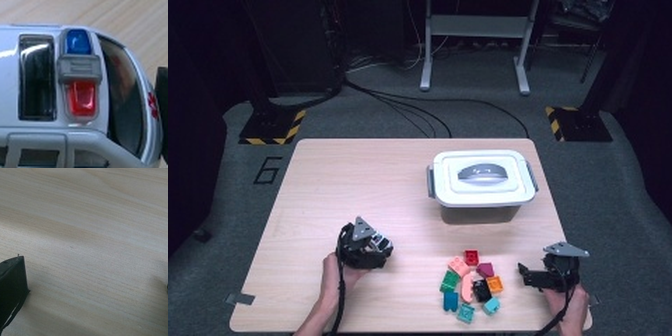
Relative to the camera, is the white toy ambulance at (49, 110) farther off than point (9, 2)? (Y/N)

N

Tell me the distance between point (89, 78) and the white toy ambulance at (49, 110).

1.2 cm

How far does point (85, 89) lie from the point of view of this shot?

7.6 cm

